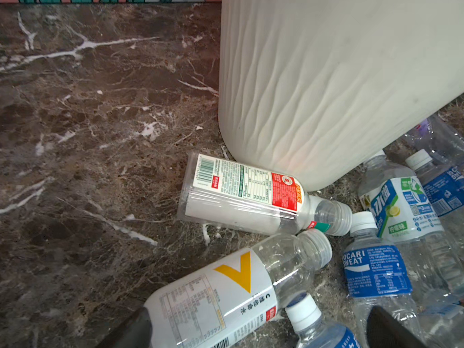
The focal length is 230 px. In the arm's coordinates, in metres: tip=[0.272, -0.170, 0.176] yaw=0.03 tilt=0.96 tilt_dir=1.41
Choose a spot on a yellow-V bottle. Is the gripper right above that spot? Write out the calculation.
Yellow-V bottle: at (220, 301)
Where the gripper would land: (222, 316)
Offset right in the picture ≈ -0.003 m
Offset up in the picture ≈ 0.010 m
Picture right, in the arm's axes = (cos(yaw), sin(yaw)) = (cos(0.03), sin(0.03)) = (1.000, 0.030)
Picture up, in the arm's axes = (-sin(yaw), cos(yaw)) = (-0.030, 1.000)
Move = offset right × picture right + offset up × picture up = -0.003 × (1.000, 0.030) + 0.010 × (-0.030, 1.000) = (-0.003, 0.010) m
Goal = tip + move = (0.272, -0.170) + (-0.003, 0.010) = (0.269, -0.160) m
Distance to move = √((-0.003)² + 0.010²) = 0.010 m
Lined up (within 0.02 m)? 0.010 < 0.02, so yes
